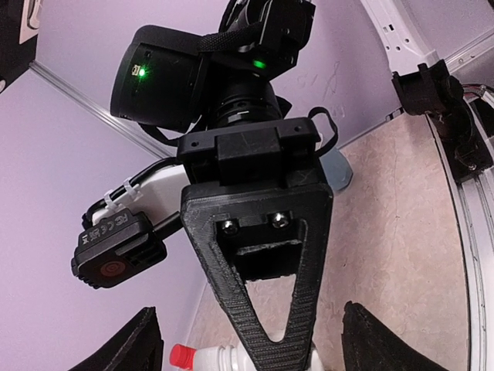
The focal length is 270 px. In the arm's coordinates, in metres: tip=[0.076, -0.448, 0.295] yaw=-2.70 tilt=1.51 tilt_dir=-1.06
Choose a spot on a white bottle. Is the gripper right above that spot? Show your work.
White bottle: at (217, 359)
Going straight down, the gripper lands at: (251, 321)
Gap right in the picture ~ -0.022 m
Gap up in the picture ~ -0.009 m
Picture right, in the arm's axes = (cos(yaw), sin(yaw)) = (cos(-2.70), sin(-2.70)) = (-0.904, -0.427)
Picture up, in the arm's axes = (-sin(yaw), cos(yaw)) = (0.427, -0.904)
Move = gap right * picture right + gap up * picture up = -0.022 * (-0.904, -0.427) + (-0.009) * (0.427, -0.904) = (0.016, 0.018) m
Goal = tip + move = (0.076, -0.448) + (0.016, 0.018) = (0.092, -0.430) m
Distance to move = sqrt(0.016**2 + 0.018**2) = 0.024 m
Lined up (within 0.02 m)? 0.024 >= 0.02, so no
